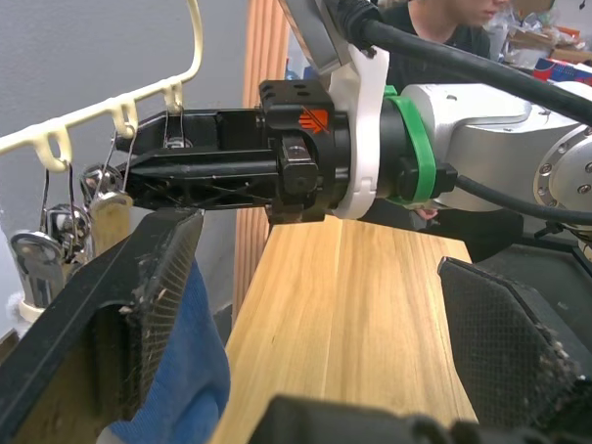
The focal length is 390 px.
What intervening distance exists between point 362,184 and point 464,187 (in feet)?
0.158

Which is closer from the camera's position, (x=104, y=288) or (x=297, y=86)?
(x=104, y=288)

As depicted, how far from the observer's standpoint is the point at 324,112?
0.154 m

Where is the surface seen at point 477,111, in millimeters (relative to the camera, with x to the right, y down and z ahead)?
(79, -48, 167)

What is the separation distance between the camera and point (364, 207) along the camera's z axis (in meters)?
0.168

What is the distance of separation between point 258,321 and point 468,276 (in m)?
0.337

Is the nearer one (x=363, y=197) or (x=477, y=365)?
(x=477, y=365)

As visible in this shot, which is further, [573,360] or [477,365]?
[477,365]

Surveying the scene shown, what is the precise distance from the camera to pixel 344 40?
0.445ft

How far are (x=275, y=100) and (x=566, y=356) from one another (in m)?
0.129

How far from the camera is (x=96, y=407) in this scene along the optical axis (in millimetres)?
64

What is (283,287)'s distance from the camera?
45.4cm

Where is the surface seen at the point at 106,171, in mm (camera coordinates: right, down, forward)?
(-62, -16, 126)

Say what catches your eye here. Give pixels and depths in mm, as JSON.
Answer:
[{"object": "person", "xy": [447, 10], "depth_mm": 894}]

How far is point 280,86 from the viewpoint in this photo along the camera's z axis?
0.169 metres

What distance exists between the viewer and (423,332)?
426 mm

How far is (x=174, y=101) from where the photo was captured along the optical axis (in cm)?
16.6

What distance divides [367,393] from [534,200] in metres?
0.247
